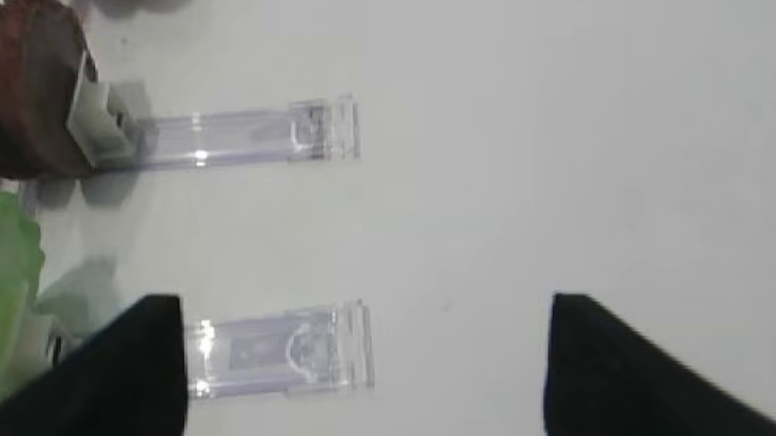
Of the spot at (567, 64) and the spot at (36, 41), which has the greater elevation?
Of the spot at (567, 64) and the spot at (36, 41), the spot at (36, 41) is higher.

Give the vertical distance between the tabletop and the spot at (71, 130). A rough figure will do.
Measured up from the tabletop, the spot at (71, 130) is at 4 centimeters.

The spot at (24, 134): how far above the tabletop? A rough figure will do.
Relative to the tabletop, the height of the spot at (24, 134) is 6 centimeters.

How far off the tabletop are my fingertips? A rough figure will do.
The fingertips are 20 centimeters off the tabletop.

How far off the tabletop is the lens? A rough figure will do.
The lens's height over the tabletop is 31 centimeters.

